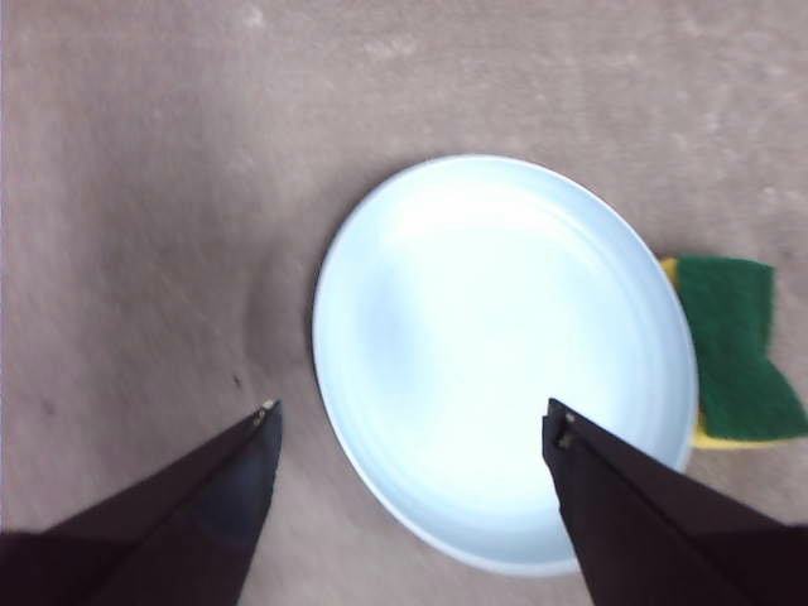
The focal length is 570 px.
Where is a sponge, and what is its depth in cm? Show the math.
Pixel: (753, 409)
Edges: (719, 257), (753, 446)
Size in the image = √((753 - 719)² + (446 - 257)²) = 192 px
Physical size ≈ 10.6 cm
Depth = focal length · physical size / size in the image = 570 · 10.6 / 192 = 31.5 cm
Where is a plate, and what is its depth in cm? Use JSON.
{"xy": [484, 289], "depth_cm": 31.2}
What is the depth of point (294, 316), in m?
0.28
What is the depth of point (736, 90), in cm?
43.0
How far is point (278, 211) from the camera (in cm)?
29.6
